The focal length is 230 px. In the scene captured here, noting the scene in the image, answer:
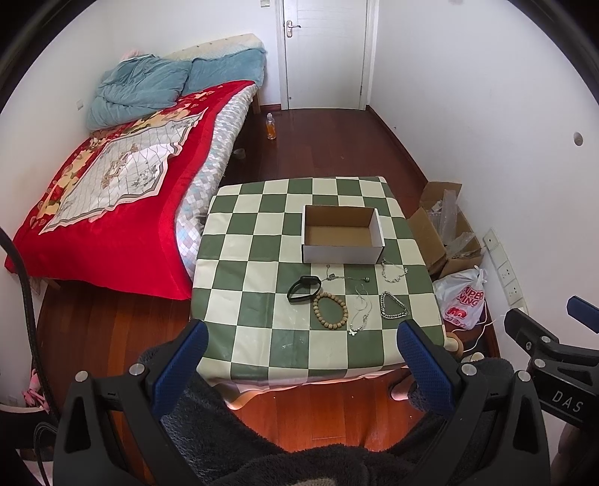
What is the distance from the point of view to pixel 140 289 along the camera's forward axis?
736 mm

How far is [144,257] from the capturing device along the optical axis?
60.9 centimetres

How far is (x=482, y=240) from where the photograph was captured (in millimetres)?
853

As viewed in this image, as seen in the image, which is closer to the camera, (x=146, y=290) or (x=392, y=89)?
(x=146, y=290)

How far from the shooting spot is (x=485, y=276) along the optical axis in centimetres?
75.2

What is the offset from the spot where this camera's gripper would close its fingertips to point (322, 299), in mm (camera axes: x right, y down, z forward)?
(47, 65, 361)

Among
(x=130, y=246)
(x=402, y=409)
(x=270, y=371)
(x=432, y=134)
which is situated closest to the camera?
(x=270, y=371)

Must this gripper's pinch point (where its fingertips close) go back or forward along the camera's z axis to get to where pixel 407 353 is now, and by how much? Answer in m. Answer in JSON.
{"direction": "back", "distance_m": 0.032}

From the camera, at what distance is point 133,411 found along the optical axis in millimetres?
44

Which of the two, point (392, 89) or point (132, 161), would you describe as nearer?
point (132, 161)

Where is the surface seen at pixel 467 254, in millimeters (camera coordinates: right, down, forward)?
(724, 4, 813)

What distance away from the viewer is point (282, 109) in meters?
2.186

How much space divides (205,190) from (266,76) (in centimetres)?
196.3

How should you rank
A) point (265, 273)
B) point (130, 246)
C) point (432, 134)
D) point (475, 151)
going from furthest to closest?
point (432, 134) → point (475, 151) → point (130, 246) → point (265, 273)

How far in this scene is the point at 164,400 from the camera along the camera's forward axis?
0.201ft

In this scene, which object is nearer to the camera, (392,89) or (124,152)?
(124,152)

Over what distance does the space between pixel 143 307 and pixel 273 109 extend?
230.0 cm

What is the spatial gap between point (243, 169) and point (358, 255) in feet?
4.236

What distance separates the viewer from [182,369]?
7.9cm

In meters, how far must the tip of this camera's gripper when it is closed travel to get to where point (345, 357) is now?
0.346

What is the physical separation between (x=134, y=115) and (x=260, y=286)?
1913 mm

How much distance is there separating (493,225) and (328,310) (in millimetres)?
901

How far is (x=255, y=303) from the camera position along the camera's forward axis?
0.488 meters

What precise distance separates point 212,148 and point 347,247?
750 mm

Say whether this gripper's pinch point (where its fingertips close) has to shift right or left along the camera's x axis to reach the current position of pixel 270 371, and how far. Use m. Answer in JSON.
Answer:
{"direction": "left", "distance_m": 0.059}

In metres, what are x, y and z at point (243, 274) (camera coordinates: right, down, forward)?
(-0.136, 0.050, 0.529)

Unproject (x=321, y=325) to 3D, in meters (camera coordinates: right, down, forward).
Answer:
(0.042, 0.149, 0.458)
